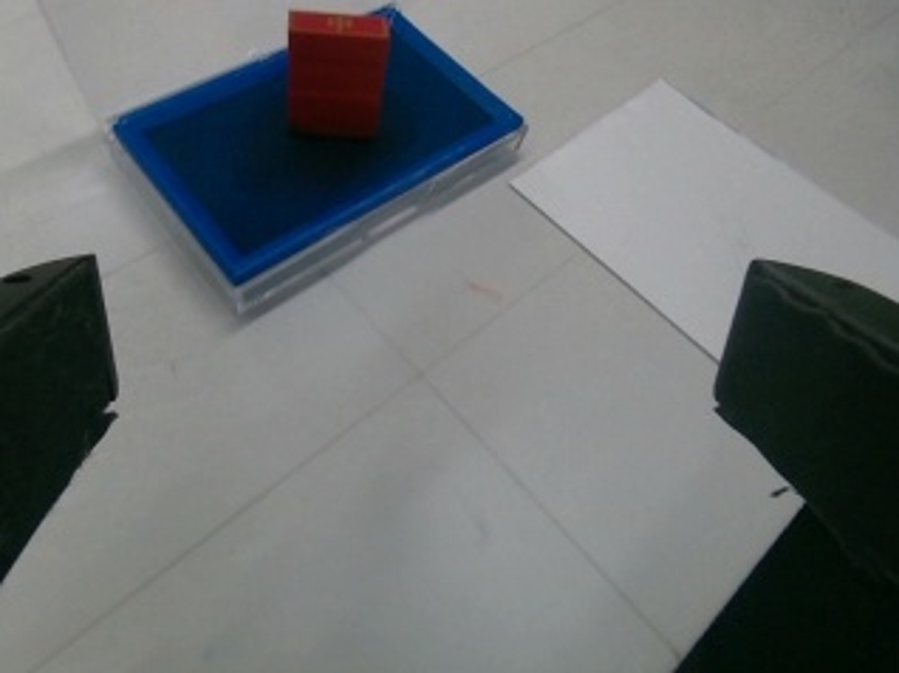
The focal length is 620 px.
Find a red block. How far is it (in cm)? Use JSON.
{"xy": [335, 69], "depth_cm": 20.3}
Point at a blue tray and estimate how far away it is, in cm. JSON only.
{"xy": [241, 207], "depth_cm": 20.7}
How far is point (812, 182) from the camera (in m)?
0.263
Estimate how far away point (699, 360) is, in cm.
21.3
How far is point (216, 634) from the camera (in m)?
0.157
